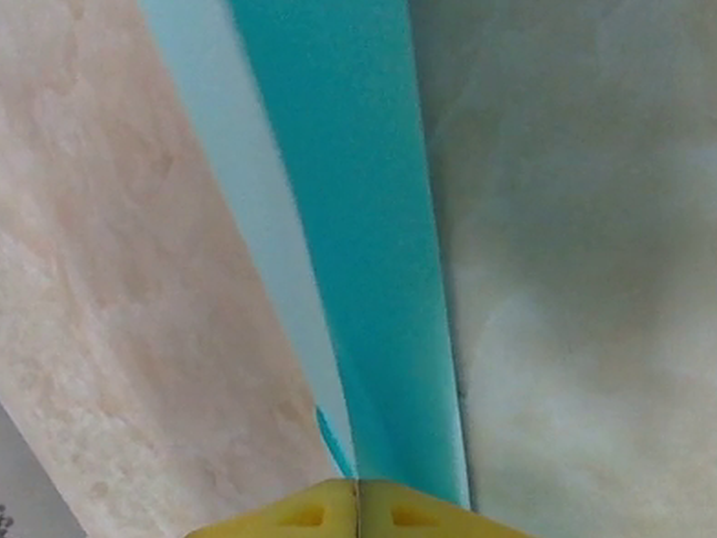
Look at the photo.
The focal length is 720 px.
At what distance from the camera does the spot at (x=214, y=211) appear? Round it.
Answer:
around 18 centimetres
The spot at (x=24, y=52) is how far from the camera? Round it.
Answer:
around 22 centimetres
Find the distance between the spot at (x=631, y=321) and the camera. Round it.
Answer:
around 11 centimetres
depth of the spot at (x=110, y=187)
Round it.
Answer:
around 22 centimetres
